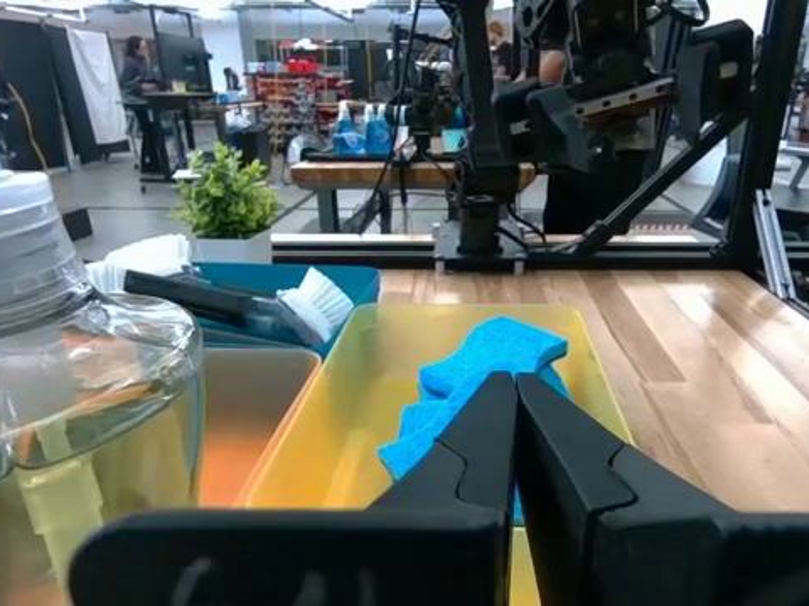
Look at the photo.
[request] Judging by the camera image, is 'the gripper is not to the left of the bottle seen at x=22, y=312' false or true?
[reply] true
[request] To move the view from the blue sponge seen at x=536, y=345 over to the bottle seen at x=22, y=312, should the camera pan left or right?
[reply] left
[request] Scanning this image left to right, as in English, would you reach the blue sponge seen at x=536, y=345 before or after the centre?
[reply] after
